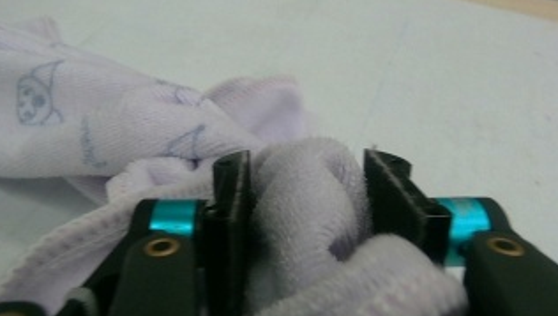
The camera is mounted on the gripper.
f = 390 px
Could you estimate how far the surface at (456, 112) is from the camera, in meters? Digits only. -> 0.237
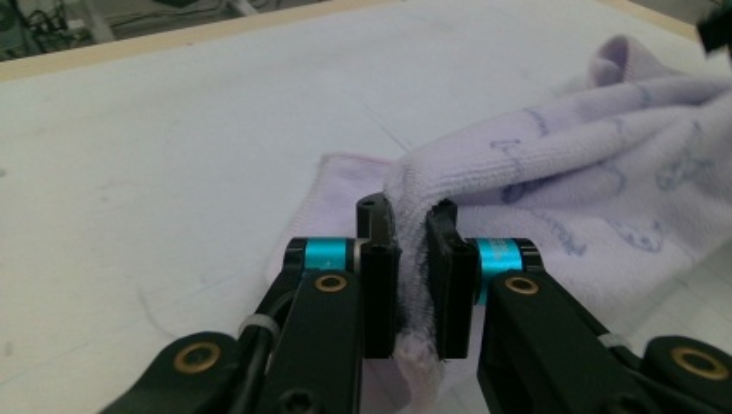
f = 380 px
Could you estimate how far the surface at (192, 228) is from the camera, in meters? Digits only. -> 0.169
